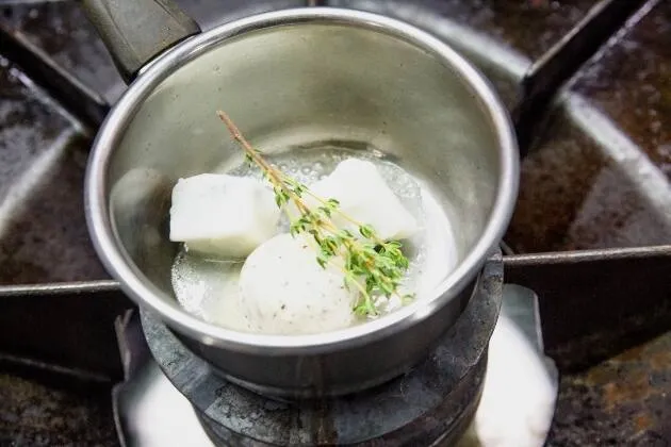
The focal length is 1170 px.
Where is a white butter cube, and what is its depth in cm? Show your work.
Pixel: (364, 200)
Edges: (326, 177), (414, 232)
Apparent span = √((414 − 326)² + (232 − 177)²) = 104 px
True span ≈ 4.1 cm
Distance = focal length × true span ÷ apparent span = 1170 × 4.1 ÷ 104 = 46.1 cm
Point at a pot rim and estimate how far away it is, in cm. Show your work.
Pixel: (321, 340)
Edges: (87, 215), (516, 161)
Apparent span = √((516 − 87)² + (215 − 161)²) = 432 px
True span ≈ 14.9 cm
Distance = focal length × true span ÷ apparent span = 1170 × 14.9 ÷ 432 = 40.4 cm
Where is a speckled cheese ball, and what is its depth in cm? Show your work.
Pixel: (292, 290)
Edges: (243, 267), (353, 317)
Apparent span = √((353 − 243)² + (317 − 267)²) = 121 px
True span ≈ 4.4 cm
Distance = focal length × true span ÷ apparent span = 1170 × 4.4 ÷ 121 = 42.5 cm
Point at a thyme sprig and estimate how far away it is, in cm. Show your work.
Pixel: (330, 238)
Edges: (217, 113), (405, 300)
Apparent span = √((405 − 217)² + (300 − 113)²) = 265 px
True span ≈ 9.7 cm
Distance = focal length × true span ÷ apparent span = 1170 × 9.7 ÷ 265 = 42.8 cm
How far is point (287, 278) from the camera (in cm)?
42.3
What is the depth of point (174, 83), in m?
0.46
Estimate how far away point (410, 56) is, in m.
0.46
